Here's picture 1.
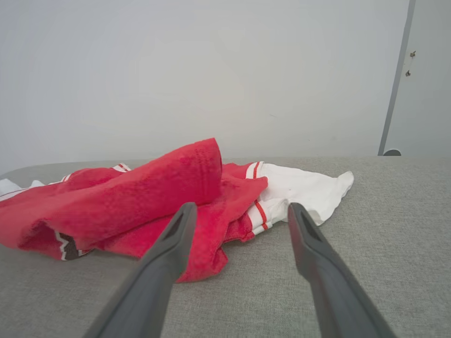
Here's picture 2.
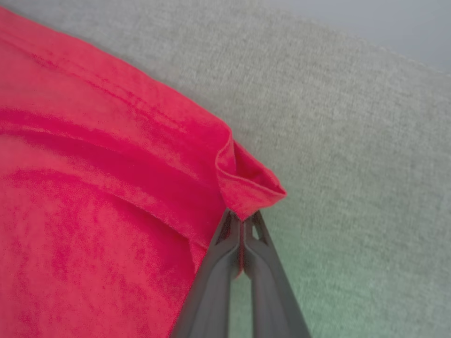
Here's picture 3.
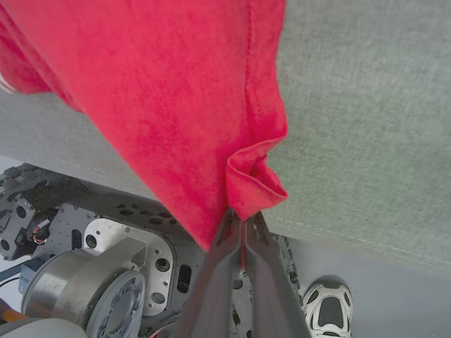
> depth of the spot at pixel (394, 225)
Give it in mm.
116
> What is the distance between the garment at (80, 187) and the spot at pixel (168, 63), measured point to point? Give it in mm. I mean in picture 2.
72
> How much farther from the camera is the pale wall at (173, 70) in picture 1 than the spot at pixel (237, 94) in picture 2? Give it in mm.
416
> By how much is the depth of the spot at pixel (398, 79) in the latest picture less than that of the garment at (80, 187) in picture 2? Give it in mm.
22
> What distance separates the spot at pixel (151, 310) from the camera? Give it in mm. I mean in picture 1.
67
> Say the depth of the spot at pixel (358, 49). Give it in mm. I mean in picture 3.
87
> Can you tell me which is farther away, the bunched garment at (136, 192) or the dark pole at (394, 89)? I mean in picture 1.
dark pole
